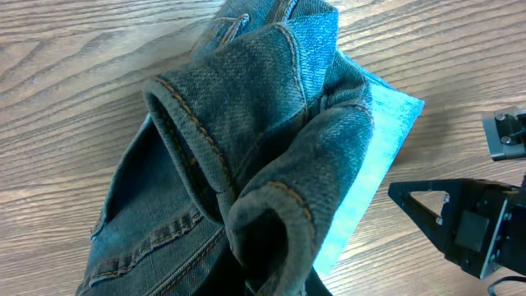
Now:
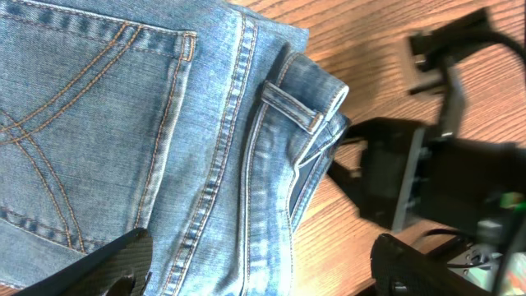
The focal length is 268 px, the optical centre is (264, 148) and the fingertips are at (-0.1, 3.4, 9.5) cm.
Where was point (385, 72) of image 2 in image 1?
[472, 133]
